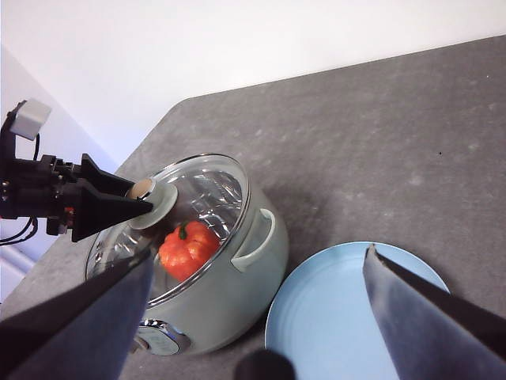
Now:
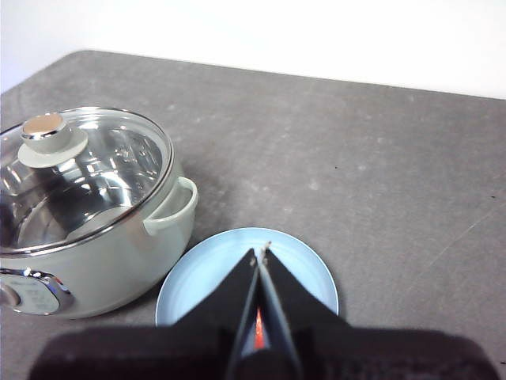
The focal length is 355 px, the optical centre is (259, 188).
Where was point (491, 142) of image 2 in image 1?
out of view
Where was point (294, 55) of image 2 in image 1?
[371, 40]
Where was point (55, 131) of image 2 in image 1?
[149, 193]
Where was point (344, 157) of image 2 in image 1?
[448, 138]
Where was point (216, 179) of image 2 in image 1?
[308, 195]
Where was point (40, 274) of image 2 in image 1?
[157, 322]
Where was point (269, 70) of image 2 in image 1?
[349, 63]
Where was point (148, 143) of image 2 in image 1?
[229, 179]
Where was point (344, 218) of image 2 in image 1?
[458, 212]
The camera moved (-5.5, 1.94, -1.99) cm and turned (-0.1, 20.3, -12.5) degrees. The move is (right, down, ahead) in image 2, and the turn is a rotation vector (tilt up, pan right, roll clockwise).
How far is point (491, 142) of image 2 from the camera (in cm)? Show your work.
In image 1: out of view, so can't triangulate
Depth by eye ~ 59.5 cm
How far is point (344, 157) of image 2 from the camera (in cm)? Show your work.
In image 1: (448, 138)
Lens distortion: small
Corrected for the turn = (448, 138) rotated by (0.1, -20.3, 12.5) degrees = (313, 168)
Disparity in x = 313 - 344 = -31 px
Pixels from centre = 313 - 259 = 54 px
Depth = (focal length * move right - pixels from centre * move ahead) / disparity = (355 * (-5.5) - 54 * (-1.99)) / (-31) = (-1952.5 - (-107.46)) / (-31) = -1845.04 / (-31) = 59.5 cm
